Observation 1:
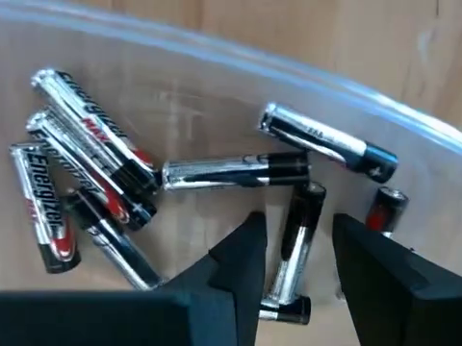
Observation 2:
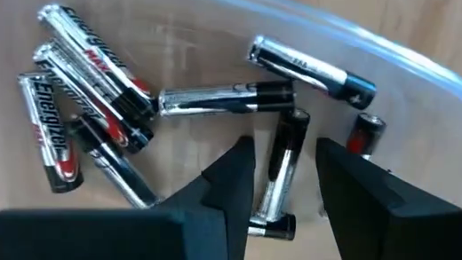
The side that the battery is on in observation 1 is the left.
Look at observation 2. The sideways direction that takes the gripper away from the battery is right.
